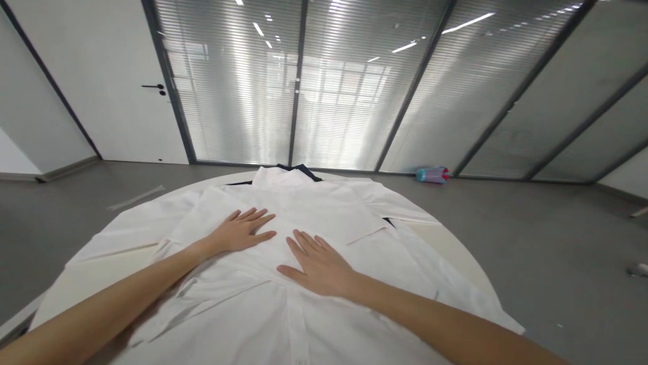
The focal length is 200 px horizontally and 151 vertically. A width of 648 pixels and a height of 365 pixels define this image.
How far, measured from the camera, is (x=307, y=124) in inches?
176.25

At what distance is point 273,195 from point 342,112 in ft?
20.53

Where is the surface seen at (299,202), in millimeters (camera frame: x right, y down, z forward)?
(-71, 76, 558)

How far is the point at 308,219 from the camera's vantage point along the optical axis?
0.49m

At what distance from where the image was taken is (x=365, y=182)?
2.312 ft

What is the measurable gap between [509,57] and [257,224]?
3119 mm

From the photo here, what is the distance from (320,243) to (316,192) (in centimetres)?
23.5

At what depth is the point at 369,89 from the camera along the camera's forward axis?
5.86 m

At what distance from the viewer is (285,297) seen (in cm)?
31.2

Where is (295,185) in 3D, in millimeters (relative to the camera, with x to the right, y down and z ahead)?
(-92, 11, 631)

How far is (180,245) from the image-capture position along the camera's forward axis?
1.238 feet

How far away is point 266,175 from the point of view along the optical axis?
623 millimetres

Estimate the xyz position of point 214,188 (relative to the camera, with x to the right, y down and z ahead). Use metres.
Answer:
(-0.321, 0.024, 0.561)

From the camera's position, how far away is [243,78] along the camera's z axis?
3.10 meters

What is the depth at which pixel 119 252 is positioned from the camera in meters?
0.34
